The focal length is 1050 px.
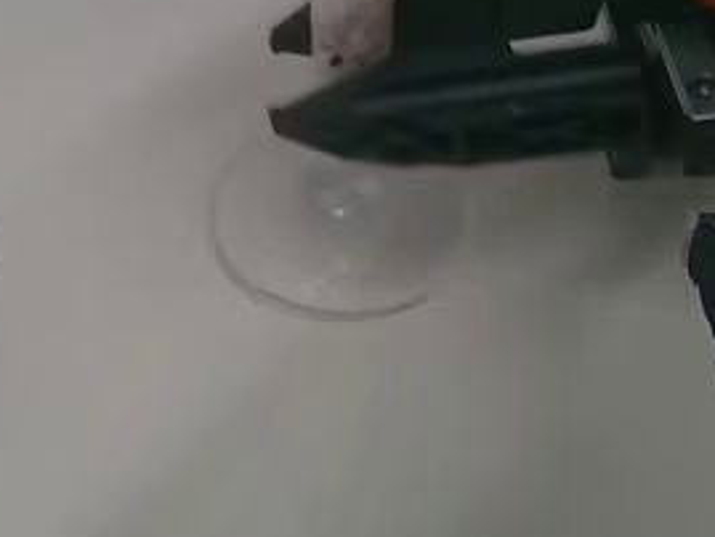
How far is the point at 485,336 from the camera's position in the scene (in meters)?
0.260

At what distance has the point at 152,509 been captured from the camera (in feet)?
0.753

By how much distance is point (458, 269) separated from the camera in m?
0.273

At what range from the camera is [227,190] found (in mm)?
290

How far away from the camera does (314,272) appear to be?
272 millimetres

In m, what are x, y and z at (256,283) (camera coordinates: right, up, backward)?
(-0.026, -0.003, -0.270)

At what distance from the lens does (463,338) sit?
260 millimetres

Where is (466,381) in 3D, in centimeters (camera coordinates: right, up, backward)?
(2.5, -2.6, -25.2)

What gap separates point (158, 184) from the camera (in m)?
0.291

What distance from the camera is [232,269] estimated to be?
273 mm

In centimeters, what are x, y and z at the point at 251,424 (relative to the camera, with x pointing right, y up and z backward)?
(-2.4, -3.5, -24.5)

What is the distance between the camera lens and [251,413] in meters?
0.246
